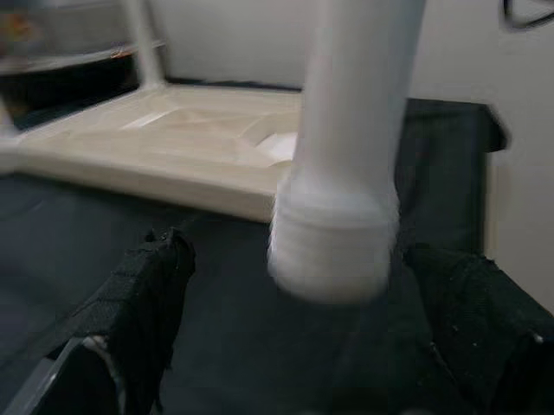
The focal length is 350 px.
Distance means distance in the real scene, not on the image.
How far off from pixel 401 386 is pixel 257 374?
0.083 metres

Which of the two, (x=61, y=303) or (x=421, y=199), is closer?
(x=61, y=303)

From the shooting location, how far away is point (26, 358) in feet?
0.778

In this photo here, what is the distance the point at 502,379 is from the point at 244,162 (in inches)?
14.50

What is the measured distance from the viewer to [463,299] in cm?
7.8

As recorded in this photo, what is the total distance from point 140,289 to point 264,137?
0.431 metres

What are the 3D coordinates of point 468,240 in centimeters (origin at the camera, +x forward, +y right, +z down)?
(30.9, 16.6, 3.0)

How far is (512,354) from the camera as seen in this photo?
6.3cm

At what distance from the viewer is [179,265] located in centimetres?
9.2

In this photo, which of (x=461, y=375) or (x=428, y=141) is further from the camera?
(x=428, y=141)

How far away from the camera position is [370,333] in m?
0.230

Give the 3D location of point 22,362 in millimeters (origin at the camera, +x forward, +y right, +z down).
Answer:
(234, -173, 105)

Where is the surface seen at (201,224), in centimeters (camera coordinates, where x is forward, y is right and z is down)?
(34.3, -7.7, 1.7)

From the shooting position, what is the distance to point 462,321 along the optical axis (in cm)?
7.7

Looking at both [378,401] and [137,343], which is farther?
[378,401]

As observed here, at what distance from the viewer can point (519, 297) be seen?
0.229 feet

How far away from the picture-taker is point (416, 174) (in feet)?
1.389

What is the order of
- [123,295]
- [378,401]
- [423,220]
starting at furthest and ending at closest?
[423,220] > [378,401] > [123,295]

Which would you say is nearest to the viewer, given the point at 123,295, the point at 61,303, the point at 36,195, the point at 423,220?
the point at 123,295

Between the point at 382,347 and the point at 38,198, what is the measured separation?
0.419 meters

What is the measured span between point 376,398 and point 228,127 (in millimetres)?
409

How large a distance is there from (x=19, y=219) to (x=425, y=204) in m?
0.440

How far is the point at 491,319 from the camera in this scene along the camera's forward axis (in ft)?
0.226
